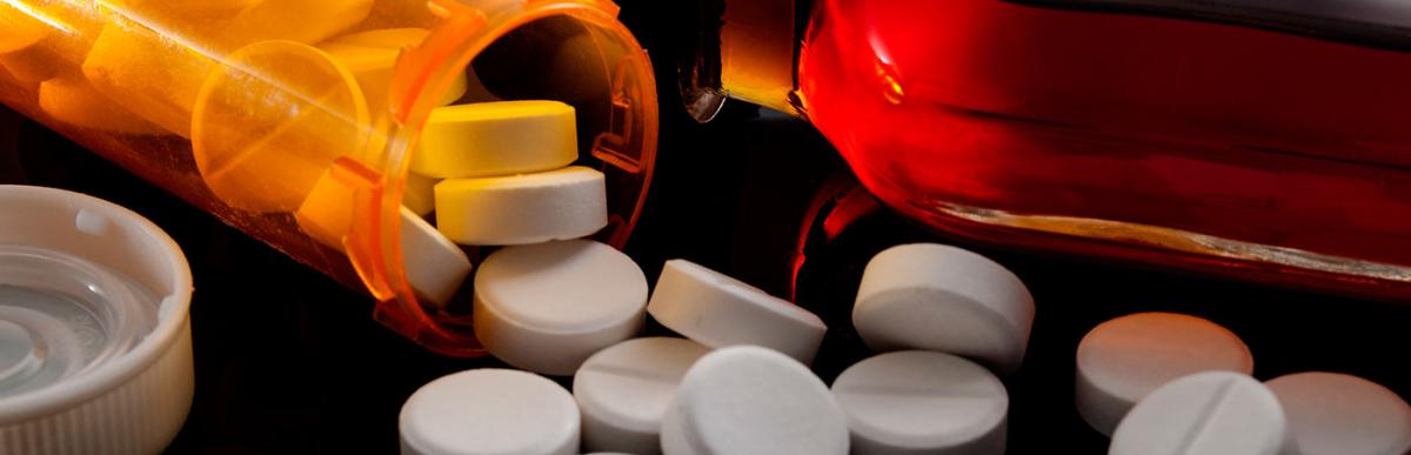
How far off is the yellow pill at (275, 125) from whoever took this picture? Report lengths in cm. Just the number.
15.6
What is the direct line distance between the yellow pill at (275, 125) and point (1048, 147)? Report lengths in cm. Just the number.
5.5
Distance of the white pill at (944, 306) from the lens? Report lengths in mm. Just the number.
150
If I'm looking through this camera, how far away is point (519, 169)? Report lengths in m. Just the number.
0.160
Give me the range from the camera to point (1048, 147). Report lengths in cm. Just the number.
16.5
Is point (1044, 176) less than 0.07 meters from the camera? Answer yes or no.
No
